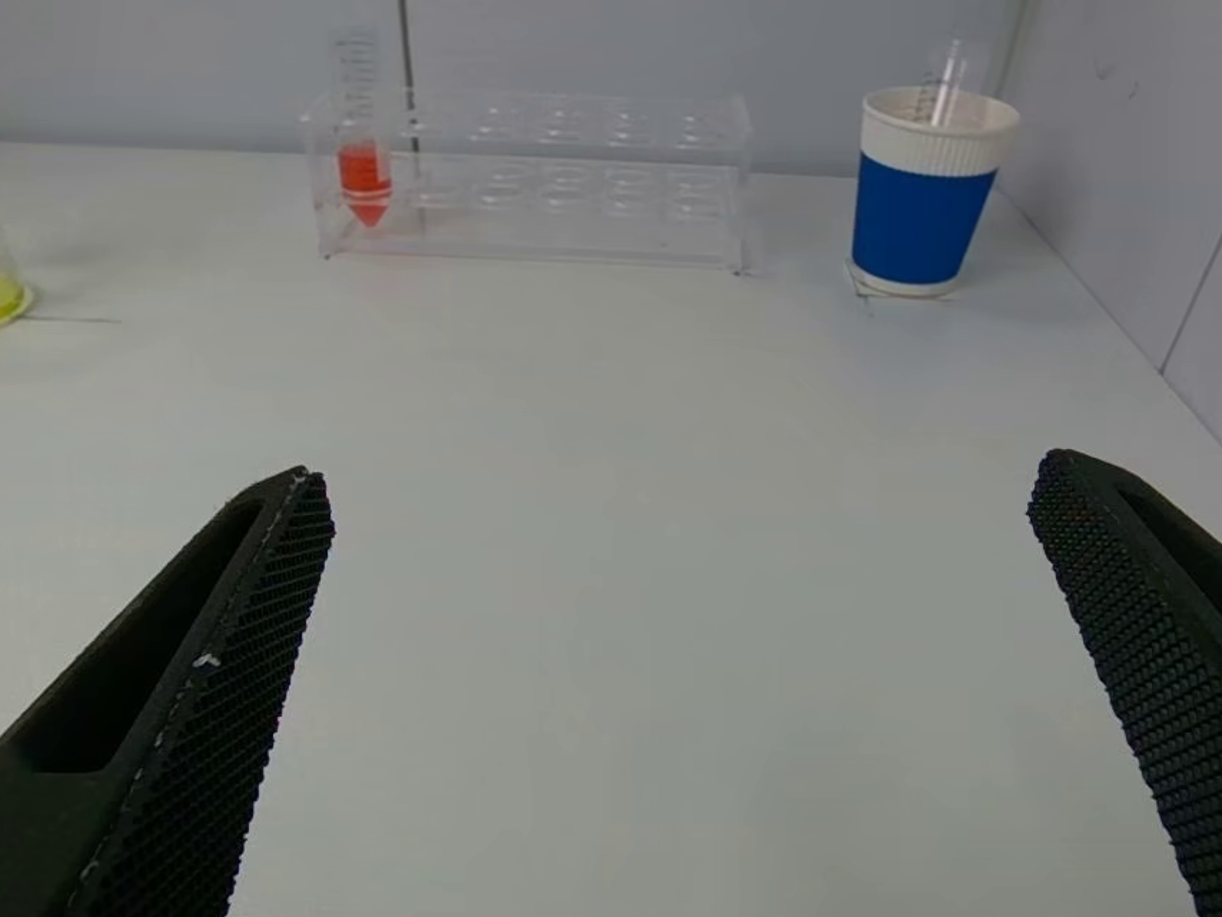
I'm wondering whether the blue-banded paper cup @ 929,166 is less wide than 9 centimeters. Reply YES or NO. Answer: YES
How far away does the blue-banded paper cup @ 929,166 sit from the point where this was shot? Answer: Estimated at 45.3 centimeters.
